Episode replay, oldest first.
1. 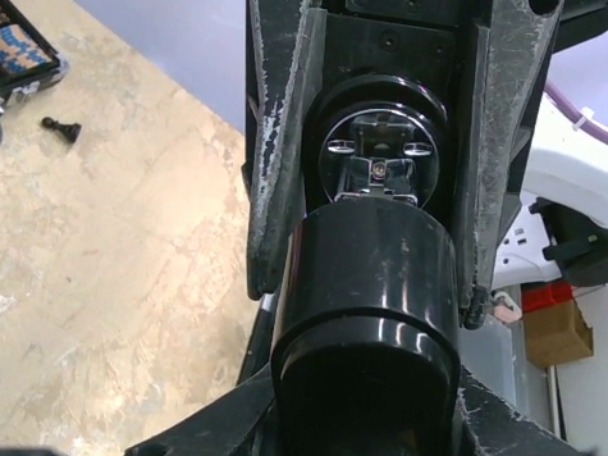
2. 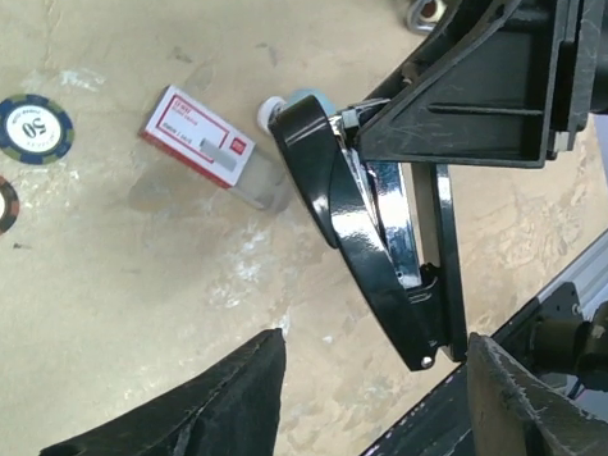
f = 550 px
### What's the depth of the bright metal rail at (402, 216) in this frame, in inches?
Roughly 10.3 inches.

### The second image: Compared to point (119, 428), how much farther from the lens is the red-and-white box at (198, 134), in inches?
The red-and-white box at (198, 134) is 11.8 inches farther back.

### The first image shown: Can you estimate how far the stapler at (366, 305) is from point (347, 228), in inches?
Somewhere around 0.7 inches.

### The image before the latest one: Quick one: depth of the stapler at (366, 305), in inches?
The depth is 3.0 inches.

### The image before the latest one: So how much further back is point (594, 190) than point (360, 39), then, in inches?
Around 8.4 inches, I think.

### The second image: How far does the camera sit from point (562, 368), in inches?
Somewhere near 22.6 inches.

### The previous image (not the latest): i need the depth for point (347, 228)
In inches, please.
Maybe 3.5 inches.

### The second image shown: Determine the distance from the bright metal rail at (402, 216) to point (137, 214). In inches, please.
My estimate is 7.5 inches.

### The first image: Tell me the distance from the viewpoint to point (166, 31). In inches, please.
29.1 inches from the camera.

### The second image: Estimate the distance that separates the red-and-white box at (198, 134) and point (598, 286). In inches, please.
About 22.9 inches.

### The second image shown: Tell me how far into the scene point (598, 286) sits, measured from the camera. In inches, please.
Point (598, 286) sits about 27.4 inches away.

